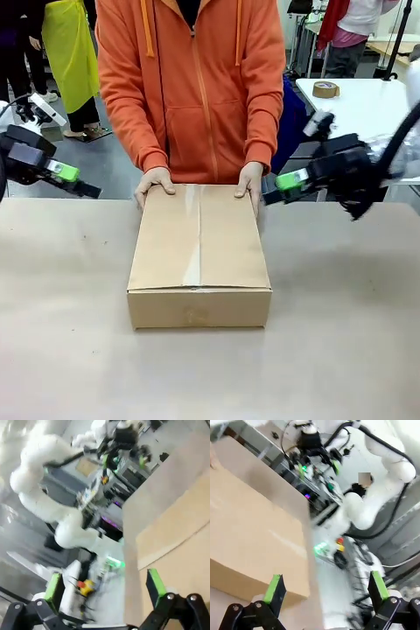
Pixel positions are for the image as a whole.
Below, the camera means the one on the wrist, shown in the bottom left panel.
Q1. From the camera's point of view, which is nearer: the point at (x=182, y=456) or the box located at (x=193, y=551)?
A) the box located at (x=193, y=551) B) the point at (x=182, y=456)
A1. A

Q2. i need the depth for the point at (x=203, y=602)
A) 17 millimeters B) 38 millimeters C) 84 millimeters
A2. C

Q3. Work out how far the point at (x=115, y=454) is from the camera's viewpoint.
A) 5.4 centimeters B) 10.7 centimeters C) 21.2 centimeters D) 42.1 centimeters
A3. D

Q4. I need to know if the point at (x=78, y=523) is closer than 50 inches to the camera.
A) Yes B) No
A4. A

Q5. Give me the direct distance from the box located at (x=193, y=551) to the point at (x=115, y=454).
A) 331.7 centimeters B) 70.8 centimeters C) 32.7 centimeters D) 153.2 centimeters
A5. C

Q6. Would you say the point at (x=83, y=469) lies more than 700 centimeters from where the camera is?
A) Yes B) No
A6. B

